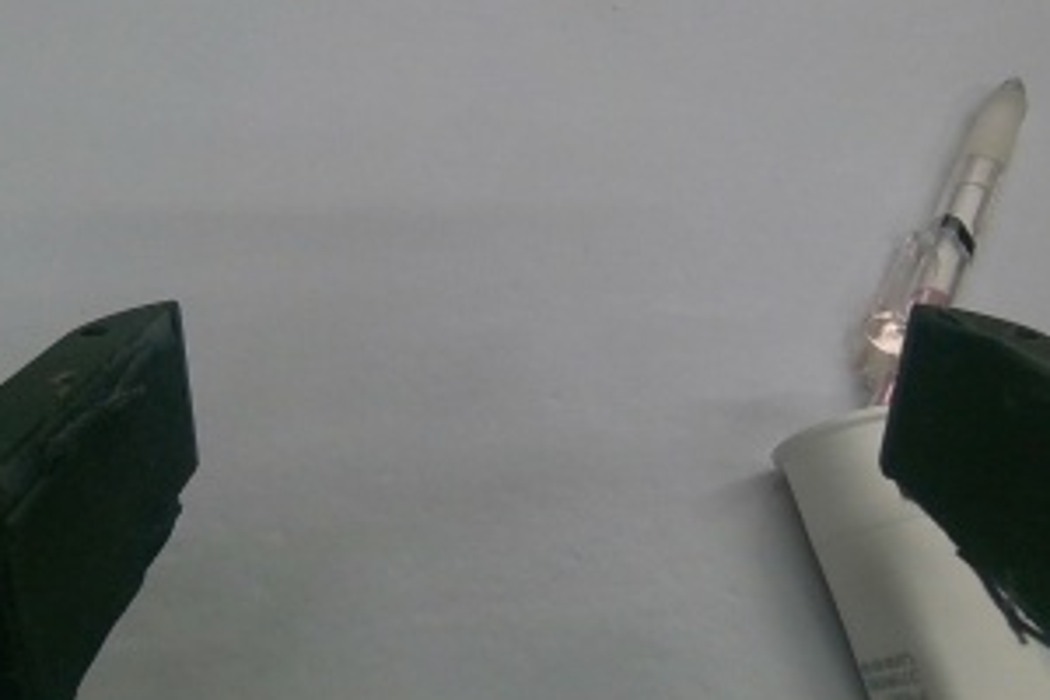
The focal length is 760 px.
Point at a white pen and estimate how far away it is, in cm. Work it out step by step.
Pixel: (936, 253)
Edge pixels: (923, 229), (971, 256)
Size in the image = sqrt((971 - 923)^2 + (256 - 229)^2) = 55 px
Actual size ≈ 1.2 cm
Distance from the camera = focal length * actual size / size in the image = 760 * 1.2 / 55 = 16.6 cm
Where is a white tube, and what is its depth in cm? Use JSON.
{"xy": [960, 687], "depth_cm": 10.8}
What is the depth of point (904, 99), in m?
0.226
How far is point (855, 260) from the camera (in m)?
0.183
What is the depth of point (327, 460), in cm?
13.3
